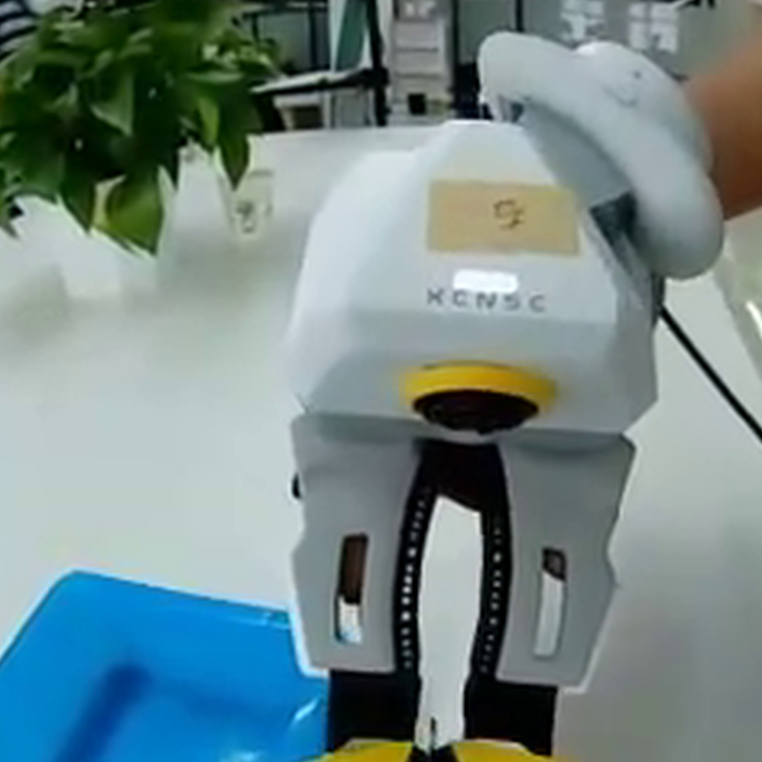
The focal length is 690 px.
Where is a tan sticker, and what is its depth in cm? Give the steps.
Position in the image: (471, 218)
Opposite edges: (430, 216), (576, 220)
Size in the image = sqrt((576 - 430)^2 + (220 - 216)^2) = 146 px
Physical size ≈ 2.5 cm
Distance = focal length * physical size / size in the image = 690 * 2.5 / 146 = 11.8 cm
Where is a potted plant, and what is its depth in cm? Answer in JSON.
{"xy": [134, 82], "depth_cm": 48.6}
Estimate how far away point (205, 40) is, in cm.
54.3
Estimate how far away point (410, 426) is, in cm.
16.0
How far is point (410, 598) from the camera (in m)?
0.168
